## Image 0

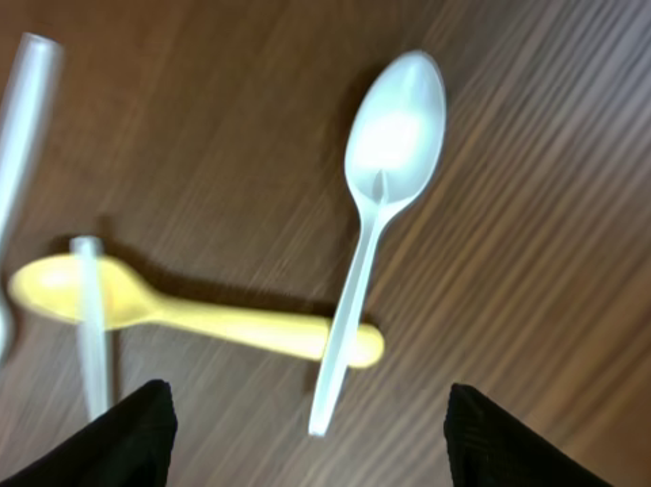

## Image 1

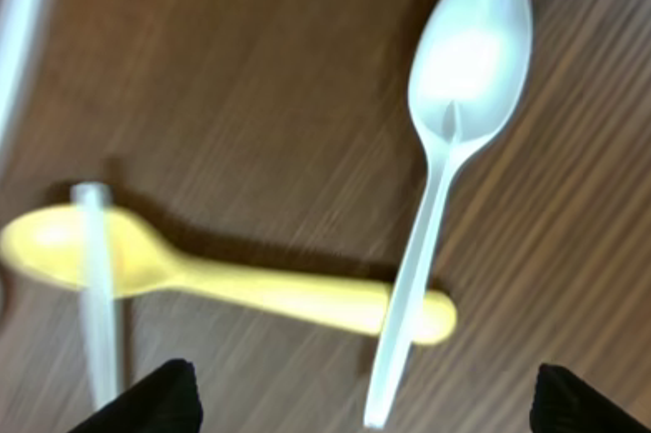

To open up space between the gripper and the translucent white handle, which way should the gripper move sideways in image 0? Right.
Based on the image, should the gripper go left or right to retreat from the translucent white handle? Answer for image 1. Right.
